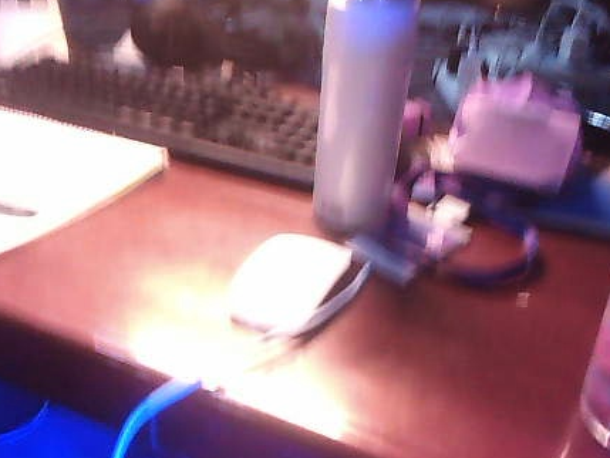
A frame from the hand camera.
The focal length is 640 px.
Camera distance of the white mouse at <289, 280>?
Approx. 433 millimetres.
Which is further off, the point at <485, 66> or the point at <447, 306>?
The point at <485, 66>.
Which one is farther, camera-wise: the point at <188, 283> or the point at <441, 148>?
The point at <441, 148>.
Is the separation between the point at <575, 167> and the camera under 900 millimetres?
Yes.
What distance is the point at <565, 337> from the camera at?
Approx. 410 millimetres.
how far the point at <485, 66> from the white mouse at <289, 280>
Approx. 483 millimetres.
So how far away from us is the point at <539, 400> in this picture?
Approx. 356 millimetres.
